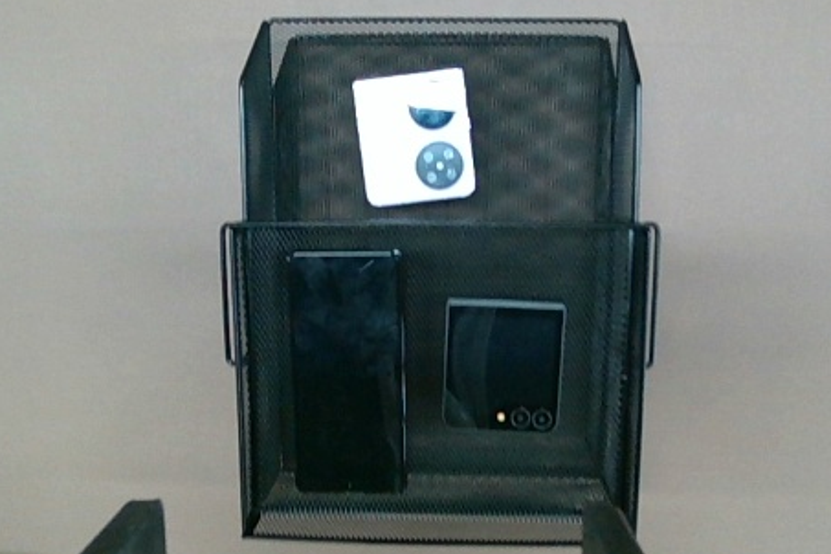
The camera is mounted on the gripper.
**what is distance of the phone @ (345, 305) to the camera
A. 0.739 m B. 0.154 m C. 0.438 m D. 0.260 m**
C

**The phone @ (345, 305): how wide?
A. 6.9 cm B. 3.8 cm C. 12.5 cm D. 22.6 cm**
A

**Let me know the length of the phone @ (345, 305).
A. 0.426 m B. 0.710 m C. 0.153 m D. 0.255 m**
C

